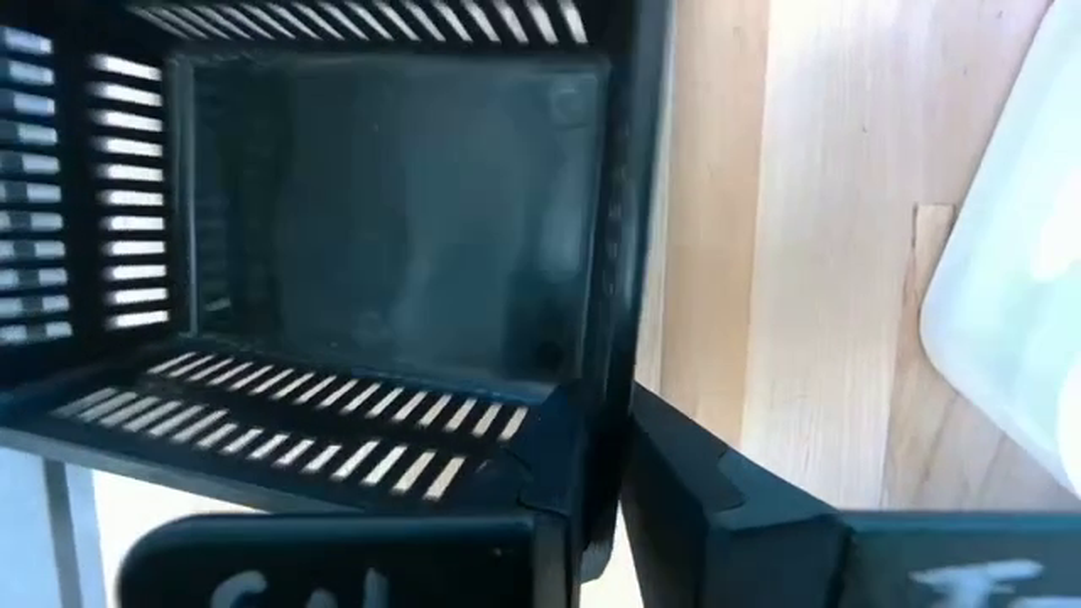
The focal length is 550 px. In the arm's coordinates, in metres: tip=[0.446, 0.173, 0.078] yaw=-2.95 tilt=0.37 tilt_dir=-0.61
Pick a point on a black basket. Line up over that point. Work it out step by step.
Black basket: at (391, 254)
Spot straight below the gripper: (638, 344)
Offset right in the image ≈ -0.083 m
Offset up in the image ≈ 0.031 m
Image right, in the arm's axes = (cos(yaw), sin(yaw)) = (cos(-2.95), sin(-2.95)) = (-0.982, -0.190)
Image up, in the arm's axes = (-sin(yaw), cos(yaw)) = (0.190, -0.982)
Move = offset right × image right + offset up × image up = -0.083 × (-0.982, -0.190) + 0.031 × (0.190, -0.982) = (0.087, -0.015) m
Target = tip + move = (0.446, 0.173) + (0.087, -0.015) = (0.533, 0.158) m
Length of the move = √(0.087² + (-0.015)²) = 0.088 m
Lined up before the move (within 0.02 m)? 0.088 ≥ 0.02, so no
